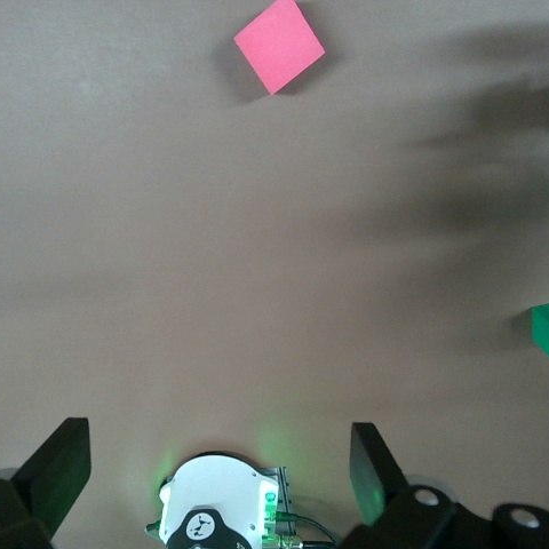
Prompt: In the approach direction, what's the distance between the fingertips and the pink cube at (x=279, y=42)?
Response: Roughly 24.7 centimeters ahead of the tips.

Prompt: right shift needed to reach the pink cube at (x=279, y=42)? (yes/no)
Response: yes

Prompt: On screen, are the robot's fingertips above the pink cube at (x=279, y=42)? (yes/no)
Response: No.

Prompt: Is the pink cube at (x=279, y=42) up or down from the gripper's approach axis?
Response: It's up.

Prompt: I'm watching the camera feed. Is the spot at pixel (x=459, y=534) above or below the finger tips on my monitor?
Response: In the image, the spot at pixel (x=459, y=534) is below the finger tips.

